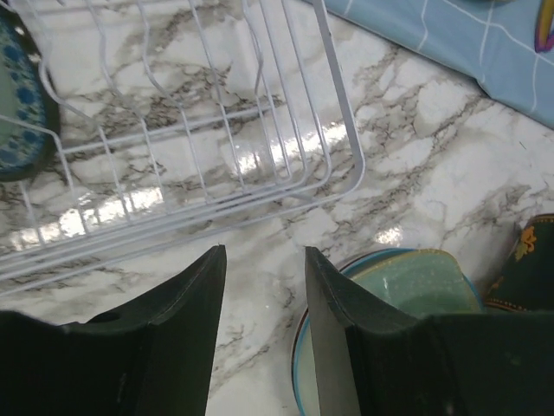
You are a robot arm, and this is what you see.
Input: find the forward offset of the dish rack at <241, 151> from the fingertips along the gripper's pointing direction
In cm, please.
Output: 15.1
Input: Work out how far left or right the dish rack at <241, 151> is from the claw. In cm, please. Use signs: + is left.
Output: +2.7
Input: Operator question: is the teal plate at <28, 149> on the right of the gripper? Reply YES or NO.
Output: NO.
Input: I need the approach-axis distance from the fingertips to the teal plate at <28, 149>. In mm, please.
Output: 91
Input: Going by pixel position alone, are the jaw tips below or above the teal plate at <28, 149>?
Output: Below.
